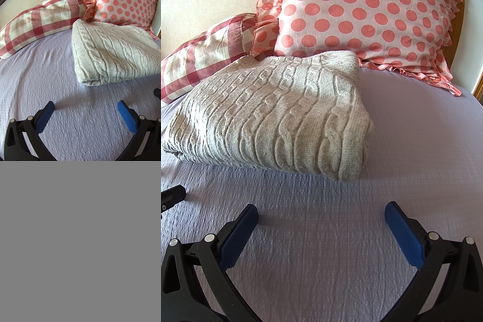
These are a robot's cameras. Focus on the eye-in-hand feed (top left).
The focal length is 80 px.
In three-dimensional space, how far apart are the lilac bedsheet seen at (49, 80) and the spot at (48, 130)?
9.0 centimeters.
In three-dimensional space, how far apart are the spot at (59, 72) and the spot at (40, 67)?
5.4 centimeters.
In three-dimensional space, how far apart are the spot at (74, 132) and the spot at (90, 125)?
2.7 centimeters.
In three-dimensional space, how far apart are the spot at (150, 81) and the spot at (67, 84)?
18.3 centimeters.
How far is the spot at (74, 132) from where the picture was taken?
9.2 centimeters.
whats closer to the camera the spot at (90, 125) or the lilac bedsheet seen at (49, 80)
The spot at (90, 125).
